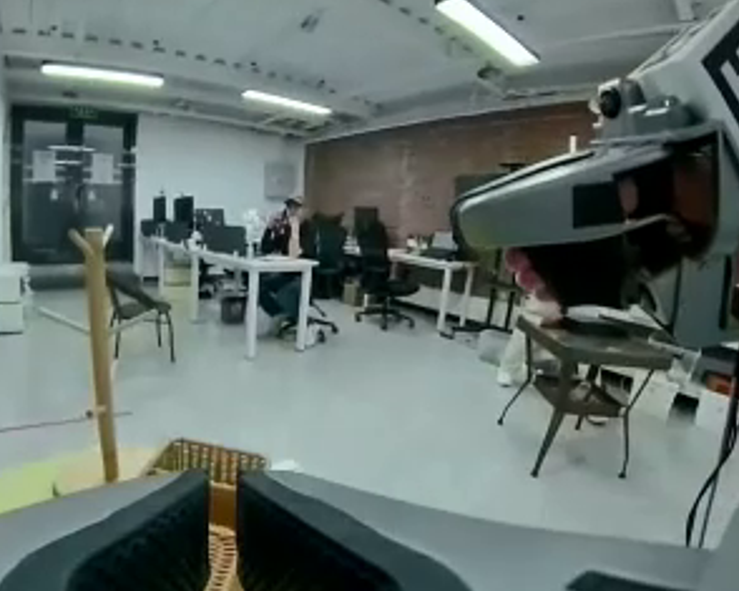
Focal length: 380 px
Prompt: Do you have the box in sight? (Y/N)
Response: Y.

Prompt: i need the depth for the point at (217, 189)
A rough figure will do. Answer in a sentence.
Response: The point at (217, 189) lies at roughly 16 feet from the camera.

Prompt: is the point at (152, 368) closer than 4.1 feet to the camera
(Y/N)
Response: N.

